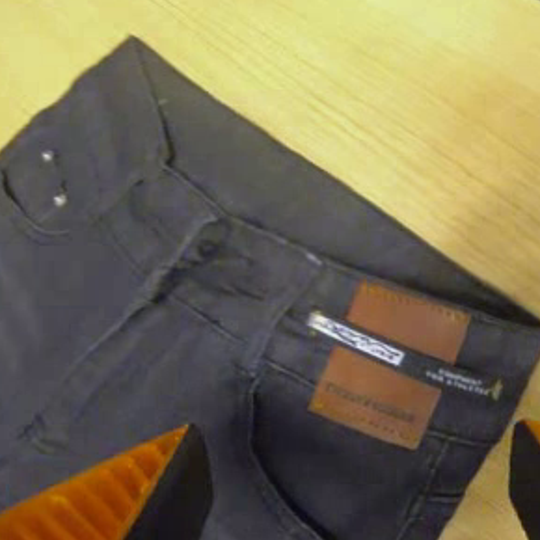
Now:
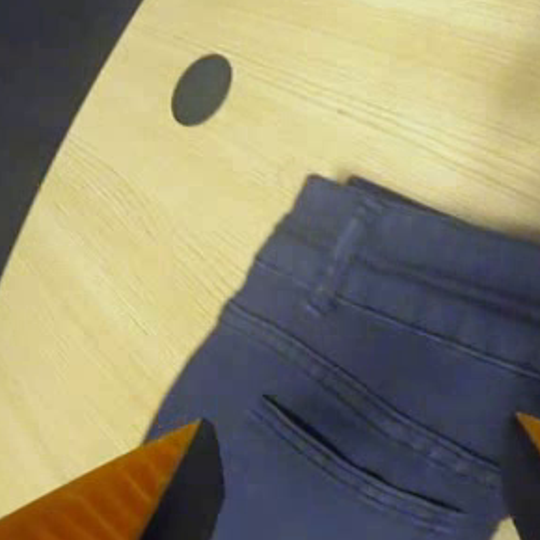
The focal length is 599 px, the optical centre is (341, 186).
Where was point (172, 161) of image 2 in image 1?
[15, 13]
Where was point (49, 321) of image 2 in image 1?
out of view
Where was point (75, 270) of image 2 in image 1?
out of view
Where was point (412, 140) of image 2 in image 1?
[170, 15]
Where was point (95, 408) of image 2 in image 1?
out of view
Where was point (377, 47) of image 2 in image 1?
out of view
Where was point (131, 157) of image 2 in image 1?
out of view
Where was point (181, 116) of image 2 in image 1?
out of view
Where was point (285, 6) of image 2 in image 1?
out of view
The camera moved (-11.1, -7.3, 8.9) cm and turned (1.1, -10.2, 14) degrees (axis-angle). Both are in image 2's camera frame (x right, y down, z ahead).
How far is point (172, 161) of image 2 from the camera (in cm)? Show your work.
In image 1: (15, 13)
Lens distortion: too large to triangulate
Estimated depth ≈ 40.2 cm
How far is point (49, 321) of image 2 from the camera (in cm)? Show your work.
In image 1: out of view, so can't triangulate
Estimated depth ≈ 42.8 cm
